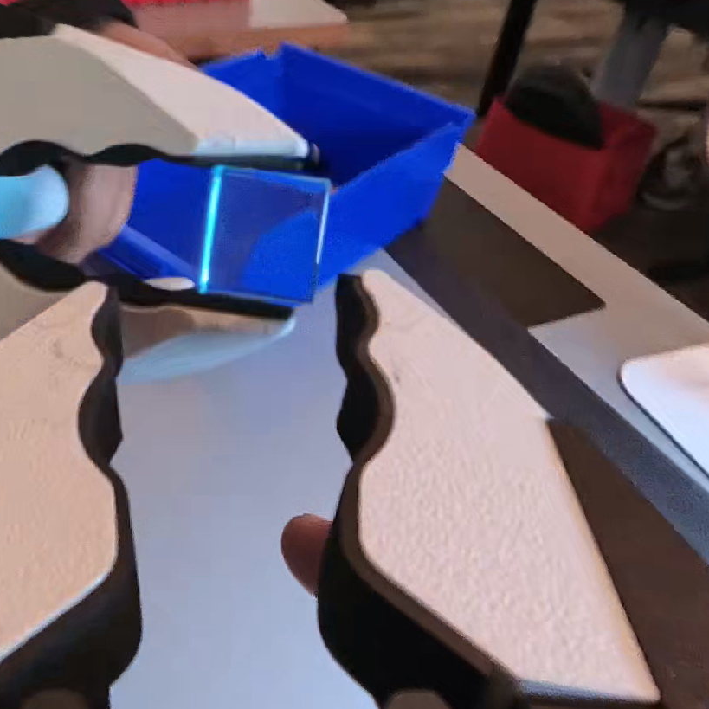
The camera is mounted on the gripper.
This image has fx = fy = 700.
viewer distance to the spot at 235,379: 47 cm
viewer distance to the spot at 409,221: 64 cm
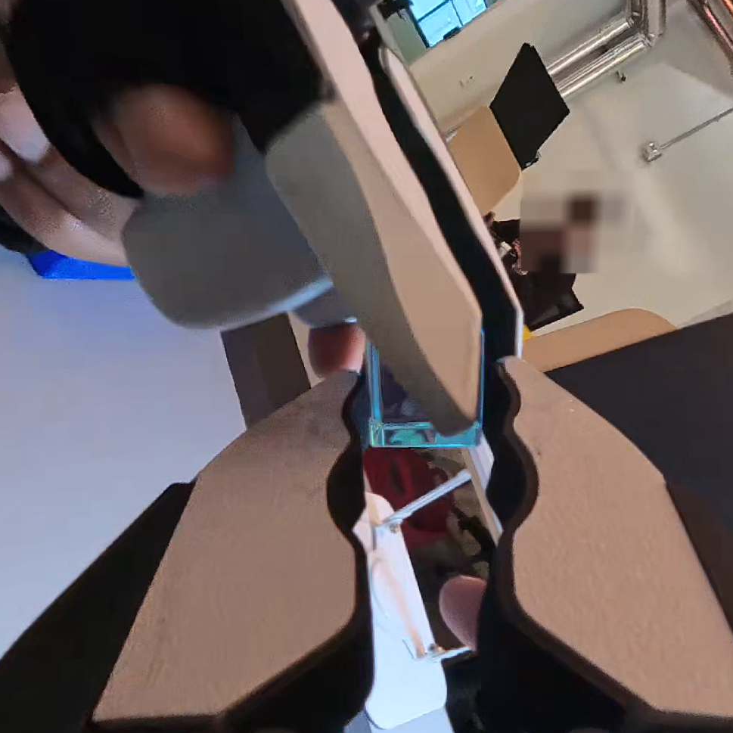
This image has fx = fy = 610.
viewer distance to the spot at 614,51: 493 cm
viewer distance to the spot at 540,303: 294 cm
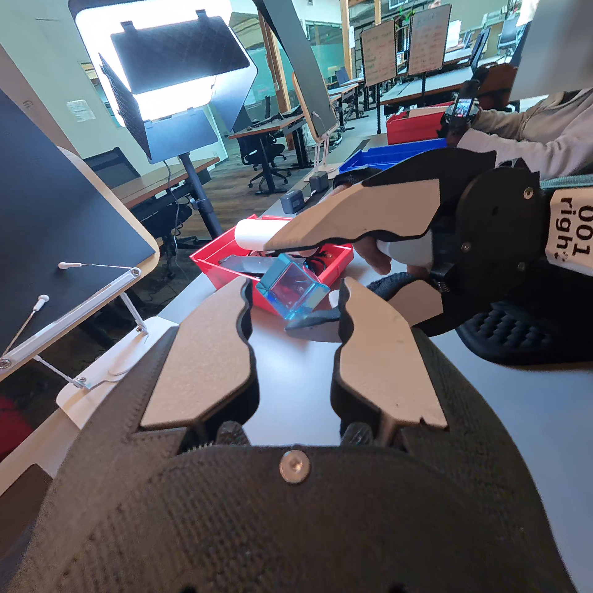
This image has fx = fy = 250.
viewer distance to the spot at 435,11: 165 cm
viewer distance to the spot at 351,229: 12 cm
